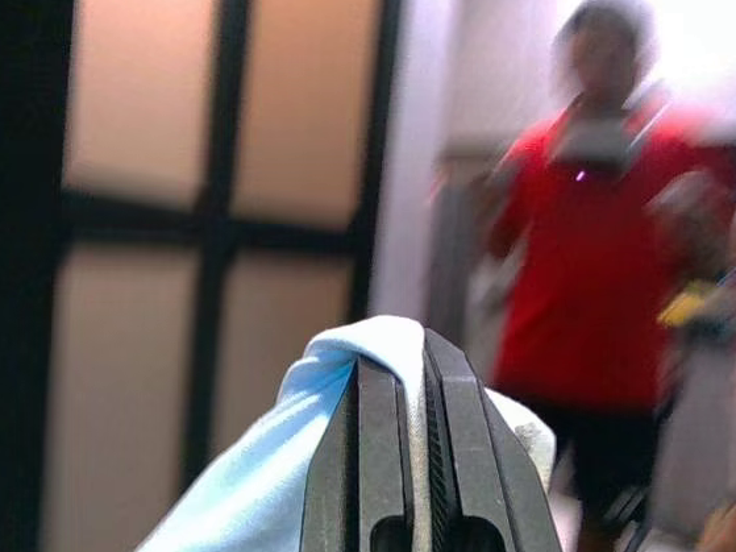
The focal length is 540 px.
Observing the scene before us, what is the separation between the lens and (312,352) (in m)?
0.112

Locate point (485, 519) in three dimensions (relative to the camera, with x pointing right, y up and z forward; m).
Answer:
(0.015, -0.031, 0.067)

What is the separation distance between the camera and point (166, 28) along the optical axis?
0.777 meters

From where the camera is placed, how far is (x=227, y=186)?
2.818ft

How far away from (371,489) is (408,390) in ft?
0.066

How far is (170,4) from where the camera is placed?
0.779 m

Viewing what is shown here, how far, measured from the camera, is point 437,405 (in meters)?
0.083

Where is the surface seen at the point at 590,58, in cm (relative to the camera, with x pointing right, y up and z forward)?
(45.6, 44.5, 111.5)

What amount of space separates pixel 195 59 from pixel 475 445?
0.863 meters

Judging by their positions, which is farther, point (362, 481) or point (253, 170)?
point (253, 170)

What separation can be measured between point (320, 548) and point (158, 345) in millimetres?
807

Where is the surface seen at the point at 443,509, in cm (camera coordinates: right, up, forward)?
(1.0, -3.1, 7.1)

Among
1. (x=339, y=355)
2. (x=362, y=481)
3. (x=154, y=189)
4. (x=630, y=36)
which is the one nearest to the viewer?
(x=362, y=481)

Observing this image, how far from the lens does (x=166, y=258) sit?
2.628 feet

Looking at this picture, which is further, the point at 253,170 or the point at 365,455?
the point at 253,170

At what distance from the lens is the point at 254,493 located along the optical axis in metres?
0.103

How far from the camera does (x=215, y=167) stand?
841mm

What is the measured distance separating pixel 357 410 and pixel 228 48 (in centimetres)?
87.9

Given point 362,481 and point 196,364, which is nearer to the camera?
point 362,481

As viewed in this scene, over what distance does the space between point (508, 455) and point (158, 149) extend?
80.9 cm

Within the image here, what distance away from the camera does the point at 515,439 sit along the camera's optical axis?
79 millimetres

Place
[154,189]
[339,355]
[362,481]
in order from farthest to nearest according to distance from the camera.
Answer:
[154,189] → [339,355] → [362,481]
